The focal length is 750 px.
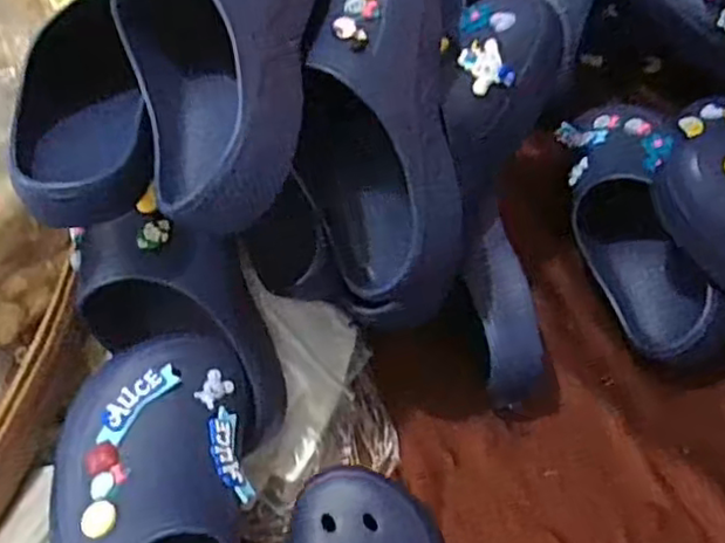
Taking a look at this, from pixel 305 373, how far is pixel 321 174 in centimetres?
15.6

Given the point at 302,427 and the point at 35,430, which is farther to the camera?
the point at 302,427

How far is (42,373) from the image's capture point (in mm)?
525

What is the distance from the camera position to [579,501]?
0.55 meters

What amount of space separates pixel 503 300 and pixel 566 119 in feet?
0.84

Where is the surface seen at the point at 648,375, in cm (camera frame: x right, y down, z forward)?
(23.6, 8.6, 62.0)

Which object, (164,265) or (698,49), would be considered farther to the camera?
(698,49)

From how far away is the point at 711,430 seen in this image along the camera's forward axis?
59.0 centimetres

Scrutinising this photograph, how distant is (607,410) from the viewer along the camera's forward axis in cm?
59.6

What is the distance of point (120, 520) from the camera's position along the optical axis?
438mm

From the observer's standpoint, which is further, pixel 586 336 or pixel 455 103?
pixel 586 336

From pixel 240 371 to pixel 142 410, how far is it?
3.03 inches

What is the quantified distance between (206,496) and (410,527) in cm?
12.6

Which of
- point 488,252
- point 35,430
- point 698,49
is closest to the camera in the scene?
point 35,430

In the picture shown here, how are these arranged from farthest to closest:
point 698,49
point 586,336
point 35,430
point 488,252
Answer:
1. point 698,49
2. point 586,336
3. point 488,252
4. point 35,430

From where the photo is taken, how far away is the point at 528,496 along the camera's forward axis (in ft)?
1.83

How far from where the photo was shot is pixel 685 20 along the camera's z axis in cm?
72.1

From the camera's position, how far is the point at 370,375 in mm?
603

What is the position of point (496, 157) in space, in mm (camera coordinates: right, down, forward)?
(103, -88, 578)

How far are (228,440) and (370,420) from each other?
0.14m

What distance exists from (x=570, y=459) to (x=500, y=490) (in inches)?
2.40

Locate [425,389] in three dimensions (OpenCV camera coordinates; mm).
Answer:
(50, 94, 597)

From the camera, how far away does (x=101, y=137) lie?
535 mm
